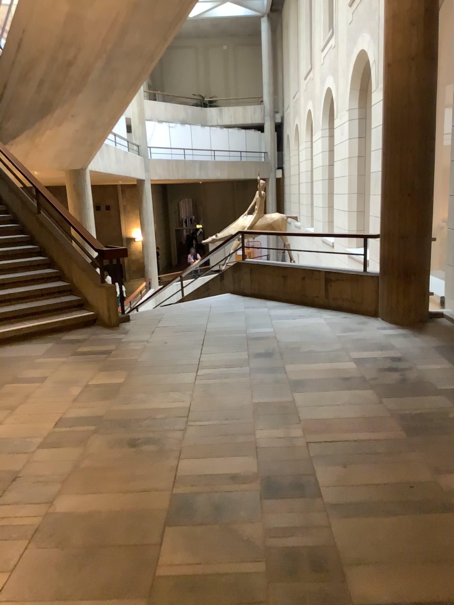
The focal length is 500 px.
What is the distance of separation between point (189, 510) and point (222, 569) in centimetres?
43

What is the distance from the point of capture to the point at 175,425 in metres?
3.33

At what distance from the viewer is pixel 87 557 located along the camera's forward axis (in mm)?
2131

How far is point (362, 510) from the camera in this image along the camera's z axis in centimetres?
237

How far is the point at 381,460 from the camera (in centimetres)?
278

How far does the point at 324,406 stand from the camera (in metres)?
3.52

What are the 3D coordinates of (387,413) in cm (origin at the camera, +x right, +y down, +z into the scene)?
(108, 78, 335)

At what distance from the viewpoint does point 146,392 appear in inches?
155

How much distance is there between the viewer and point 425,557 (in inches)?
80.6

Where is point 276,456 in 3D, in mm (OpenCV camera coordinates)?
(291, 923, 2893)

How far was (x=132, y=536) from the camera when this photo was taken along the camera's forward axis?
2.25 metres

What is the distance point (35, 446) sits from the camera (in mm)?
3113

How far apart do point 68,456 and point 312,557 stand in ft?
5.20

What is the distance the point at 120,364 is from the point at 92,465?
183 cm

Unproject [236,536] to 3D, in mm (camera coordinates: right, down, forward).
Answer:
(46, 1066, 2225)

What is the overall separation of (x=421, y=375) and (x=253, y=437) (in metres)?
1.62
